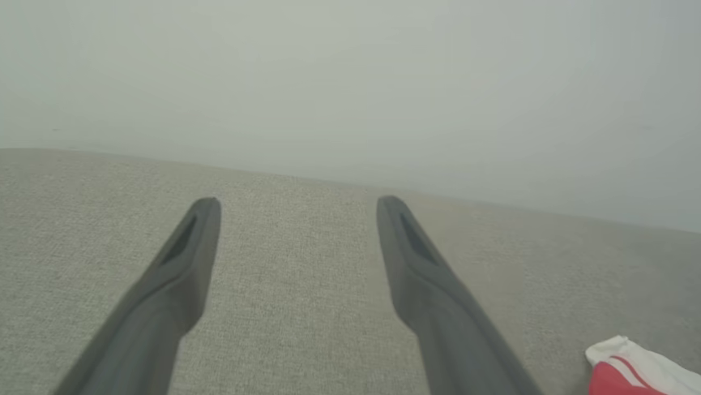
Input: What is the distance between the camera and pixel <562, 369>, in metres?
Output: 0.268 metres.
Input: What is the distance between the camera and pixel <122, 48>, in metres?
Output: 0.521 metres.
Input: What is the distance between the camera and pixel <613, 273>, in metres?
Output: 0.377 metres.
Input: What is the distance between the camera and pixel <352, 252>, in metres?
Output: 0.330 metres.
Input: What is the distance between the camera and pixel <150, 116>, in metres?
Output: 0.576 metres.
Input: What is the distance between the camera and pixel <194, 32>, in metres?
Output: 0.518 metres.
